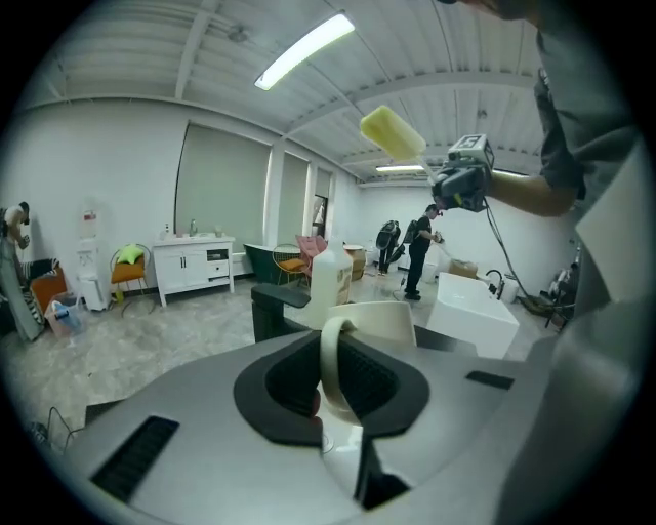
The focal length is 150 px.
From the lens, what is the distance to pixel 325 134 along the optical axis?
2622 mm

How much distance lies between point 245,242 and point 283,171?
162.3cm

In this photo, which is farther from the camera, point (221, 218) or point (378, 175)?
point (378, 175)

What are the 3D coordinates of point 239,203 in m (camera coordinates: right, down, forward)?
(-1.491, -0.927, 2.390)

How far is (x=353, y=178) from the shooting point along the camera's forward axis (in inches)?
177.25

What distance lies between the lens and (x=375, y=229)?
475.6 centimetres

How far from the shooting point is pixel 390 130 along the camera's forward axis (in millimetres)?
148

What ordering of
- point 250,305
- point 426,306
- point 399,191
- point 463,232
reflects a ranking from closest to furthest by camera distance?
point 250,305
point 426,306
point 463,232
point 399,191

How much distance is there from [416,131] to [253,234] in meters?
3.497

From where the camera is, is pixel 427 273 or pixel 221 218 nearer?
pixel 221 218

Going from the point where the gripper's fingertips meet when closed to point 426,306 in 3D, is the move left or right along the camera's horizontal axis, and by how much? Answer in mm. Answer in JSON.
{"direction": "right", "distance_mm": 1664}

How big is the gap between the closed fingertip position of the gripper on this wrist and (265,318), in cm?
16.9

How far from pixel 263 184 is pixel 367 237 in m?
3.510

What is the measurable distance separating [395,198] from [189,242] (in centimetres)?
496.0

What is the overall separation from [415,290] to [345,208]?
305.1 centimetres

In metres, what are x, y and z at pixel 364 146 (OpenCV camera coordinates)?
(0.856, -2.445, 2.911)

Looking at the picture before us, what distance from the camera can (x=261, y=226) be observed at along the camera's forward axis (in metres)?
2.831

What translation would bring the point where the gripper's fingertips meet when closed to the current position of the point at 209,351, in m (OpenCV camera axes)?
(-0.979, 0.739, 0.881)

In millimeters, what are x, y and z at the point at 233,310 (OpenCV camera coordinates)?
(-1105, 639, 1632)

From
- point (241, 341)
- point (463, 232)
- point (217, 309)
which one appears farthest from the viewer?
point (463, 232)

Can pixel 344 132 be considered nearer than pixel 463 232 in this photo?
Yes

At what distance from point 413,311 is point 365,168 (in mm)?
4016

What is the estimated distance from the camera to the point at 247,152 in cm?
223.9

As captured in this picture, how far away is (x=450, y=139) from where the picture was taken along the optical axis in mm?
1902

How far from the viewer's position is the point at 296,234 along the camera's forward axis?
349.4cm

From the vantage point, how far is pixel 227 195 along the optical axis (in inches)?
86.35

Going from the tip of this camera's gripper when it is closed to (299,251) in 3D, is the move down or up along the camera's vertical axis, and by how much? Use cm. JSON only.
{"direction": "up", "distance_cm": 14.4}
